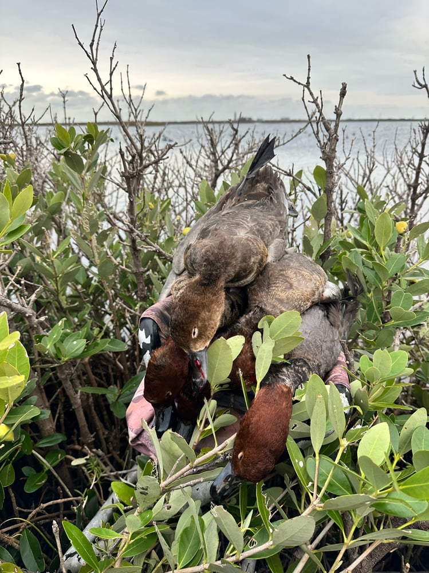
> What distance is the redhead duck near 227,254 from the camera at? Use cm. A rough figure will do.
76 cm
